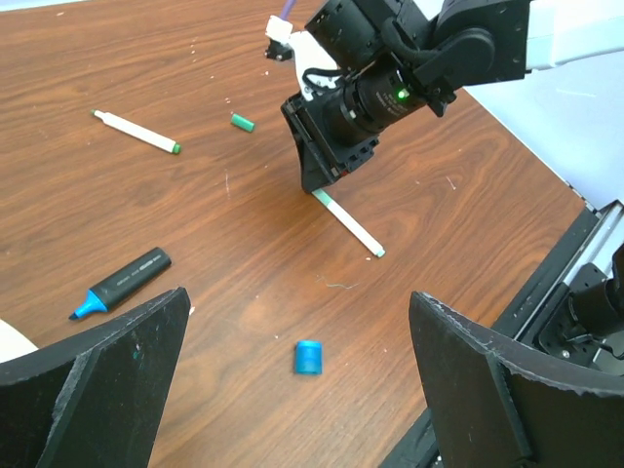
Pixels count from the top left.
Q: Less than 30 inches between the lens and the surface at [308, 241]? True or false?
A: true
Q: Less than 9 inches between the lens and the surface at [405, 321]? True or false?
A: false
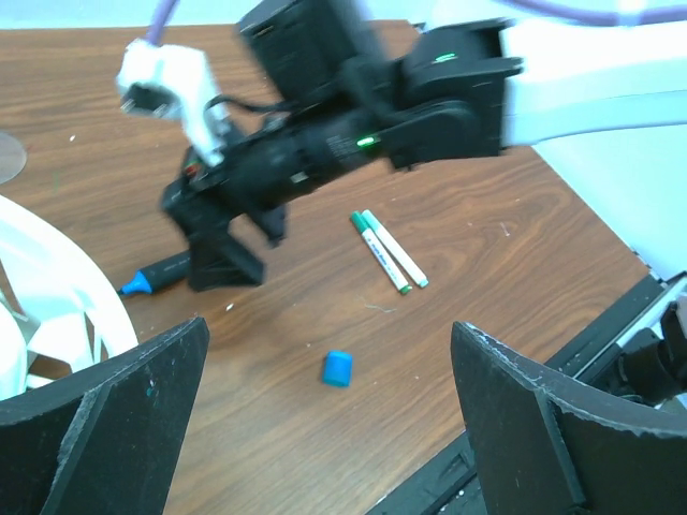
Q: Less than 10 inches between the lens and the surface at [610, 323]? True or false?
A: false
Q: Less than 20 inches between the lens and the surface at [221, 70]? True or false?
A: false
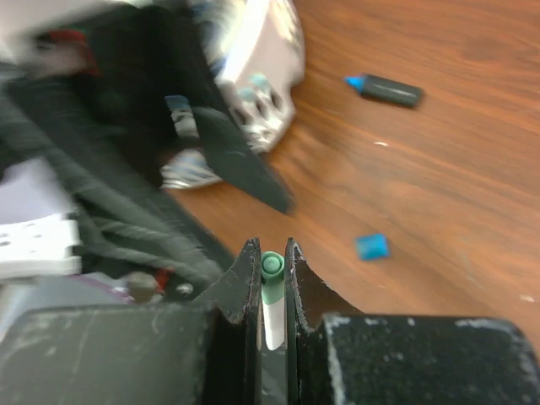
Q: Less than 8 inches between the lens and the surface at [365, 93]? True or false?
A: false
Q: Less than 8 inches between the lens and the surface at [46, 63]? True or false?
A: true
